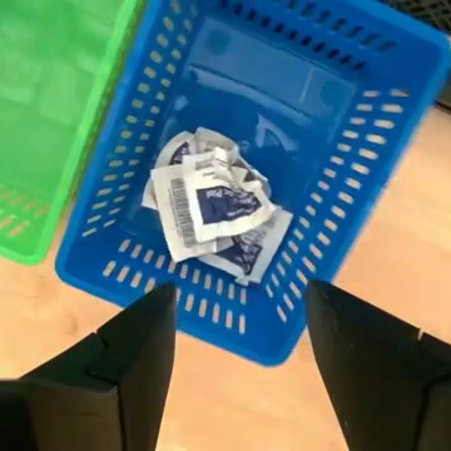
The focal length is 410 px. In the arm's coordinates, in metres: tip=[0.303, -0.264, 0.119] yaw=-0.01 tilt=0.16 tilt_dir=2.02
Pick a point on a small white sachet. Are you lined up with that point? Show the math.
Small white sachet: pixel (244, 258)
Spot straight below the gripper: (234, 225)
Gap right in the picture ~ 0.006 m
Gap up in the picture ~ -0.023 m
Picture right, in the arm's axes = (cos(yaw), sin(yaw)) = (cos(-0.01), sin(-0.01)) = (1.000, -0.010)
Picture up, in the arm's axes = (-sin(yaw), cos(yaw)) = (0.010, 1.000)
Move = gap right * picture right + gap up * picture up = 0.006 * (1.000, -0.010) + (-0.023) * (0.010, 1.000) = (0.006, -0.023) m
Goal = tip + move = (0.303, -0.264) + (0.006, -0.023) = (0.309, -0.287) m
Distance to move = sqrt(0.006**2 + (-0.023)**2) = 0.024 m
Lined up (within 0.02 m)? 0.024 >= 0.02, so no
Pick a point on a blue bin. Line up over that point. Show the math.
Blue bin: pixel (312, 77)
Spot straight below the gripper: (234, 225)
Gap right in the picture ~ 0.037 m
Gap up in the picture ~ 0.072 m
Picture right, in the arm's axes = (cos(yaw), sin(yaw)) = (cos(-0.01), sin(-0.01)) = (1.000, -0.010)
Picture up, in the arm's axes = (-sin(yaw), cos(yaw)) = (0.010, 1.000)
Move = gap right * picture right + gap up * picture up = 0.037 * (1.000, -0.010) + 0.072 * (0.010, 1.000) = (0.038, 0.072) m
Goal = tip + move = (0.303, -0.264) + (0.038, 0.072) = (0.341, -0.192) m
Distance to move = sqrt(0.038**2 + 0.072**2) = 0.081 m
Already lined up (within 0.02 m)? 0.081 >= 0.02, so no
